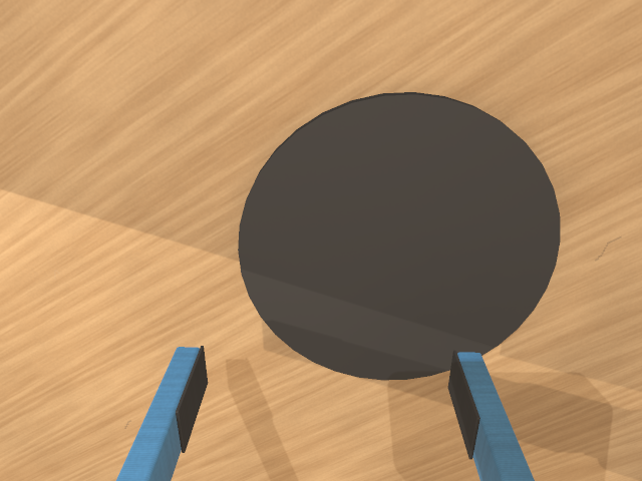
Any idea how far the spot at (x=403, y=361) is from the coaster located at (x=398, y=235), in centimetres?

That's roughly 5.0 cm.

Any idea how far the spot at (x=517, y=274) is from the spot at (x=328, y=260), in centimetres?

That's roughly 6.1 cm.

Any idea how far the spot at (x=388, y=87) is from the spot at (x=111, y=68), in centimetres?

That's roughly 7.8 cm.

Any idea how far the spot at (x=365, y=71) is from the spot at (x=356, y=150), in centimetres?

That's roughly 2.2 cm.

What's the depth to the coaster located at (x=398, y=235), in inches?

Maybe 6.1 in.

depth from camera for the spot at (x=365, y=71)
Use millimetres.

138 mm or so.

